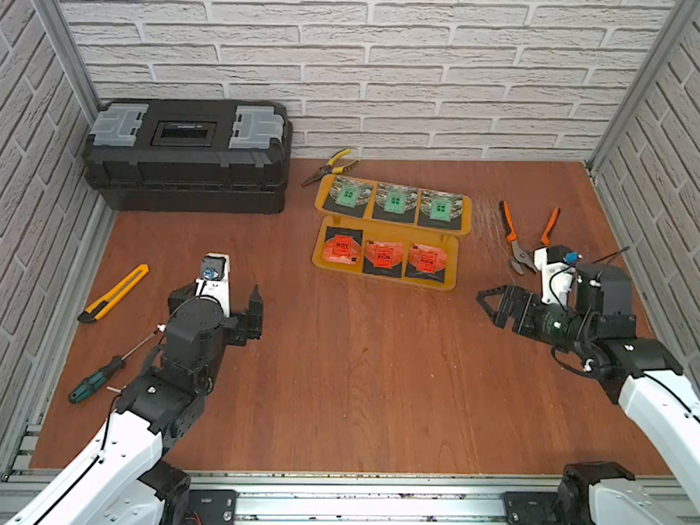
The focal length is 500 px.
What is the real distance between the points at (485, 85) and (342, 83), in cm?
31.5
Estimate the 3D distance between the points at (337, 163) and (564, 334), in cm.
67.2
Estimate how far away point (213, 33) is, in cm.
101.2
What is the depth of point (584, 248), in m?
1.076
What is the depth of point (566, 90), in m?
1.115
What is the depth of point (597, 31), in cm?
100.8
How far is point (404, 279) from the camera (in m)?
1.007
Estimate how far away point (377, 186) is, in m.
0.990
